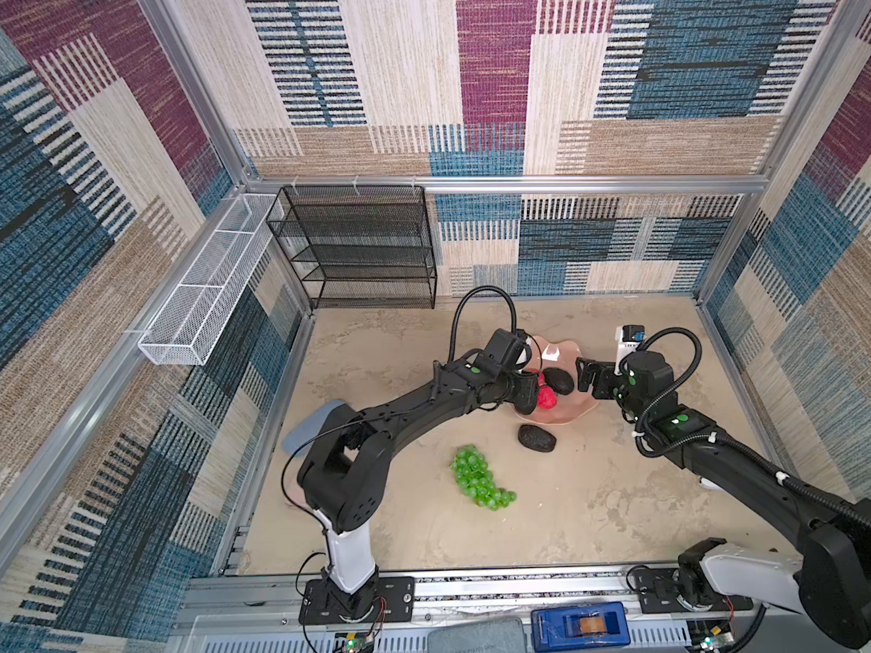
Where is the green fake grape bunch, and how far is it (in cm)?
(472, 474), 87.0 cm
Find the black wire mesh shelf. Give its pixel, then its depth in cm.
(342, 244), 111.7 cm
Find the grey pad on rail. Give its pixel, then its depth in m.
(496, 635), 0.687 m
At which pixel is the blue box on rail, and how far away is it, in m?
(593, 625), 0.670 m
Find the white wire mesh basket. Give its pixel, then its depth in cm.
(184, 327), 72.0 cm
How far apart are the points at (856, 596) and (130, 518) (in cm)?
96.4
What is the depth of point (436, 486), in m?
0.884
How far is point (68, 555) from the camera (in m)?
0.555
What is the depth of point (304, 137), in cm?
88.6
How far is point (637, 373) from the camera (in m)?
0.640
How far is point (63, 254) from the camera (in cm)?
55.4
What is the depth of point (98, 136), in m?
0.608
